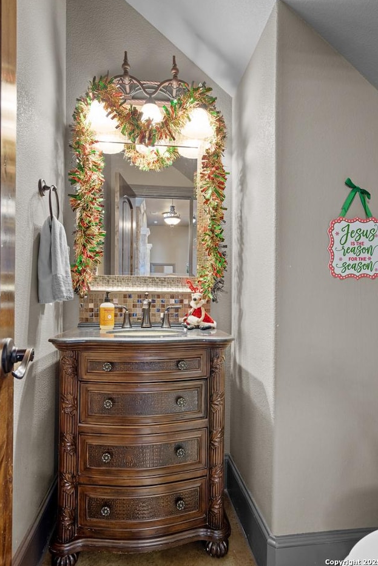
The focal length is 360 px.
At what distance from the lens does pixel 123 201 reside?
7.15 ft

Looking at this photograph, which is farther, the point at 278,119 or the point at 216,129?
the point at 216,129

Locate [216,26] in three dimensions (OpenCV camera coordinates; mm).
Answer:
(137, -1292, 1827)

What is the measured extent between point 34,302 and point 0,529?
94 cm

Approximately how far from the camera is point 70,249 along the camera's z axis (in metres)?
2.10

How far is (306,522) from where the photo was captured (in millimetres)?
1502

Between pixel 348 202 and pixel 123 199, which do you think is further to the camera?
pixel 123 199

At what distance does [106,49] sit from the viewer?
2.21m

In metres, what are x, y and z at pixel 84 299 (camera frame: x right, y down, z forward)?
(-0.62, 0.10, 2.12)

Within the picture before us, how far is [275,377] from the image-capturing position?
151 cm

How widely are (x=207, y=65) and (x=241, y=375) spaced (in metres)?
1.83

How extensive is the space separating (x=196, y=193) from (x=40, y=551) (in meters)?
2.00

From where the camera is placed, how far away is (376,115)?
61.5 inches

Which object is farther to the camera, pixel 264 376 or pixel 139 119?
pixel 139 119

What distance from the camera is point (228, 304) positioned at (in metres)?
2.26

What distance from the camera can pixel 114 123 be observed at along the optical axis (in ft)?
6.92

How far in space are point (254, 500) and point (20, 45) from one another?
7.28ft

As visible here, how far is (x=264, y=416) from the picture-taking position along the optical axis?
163cm

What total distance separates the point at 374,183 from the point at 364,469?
1.23 m

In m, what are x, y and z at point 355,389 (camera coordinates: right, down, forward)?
(0.71, 0.46, 1.55)

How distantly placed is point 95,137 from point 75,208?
447 mm
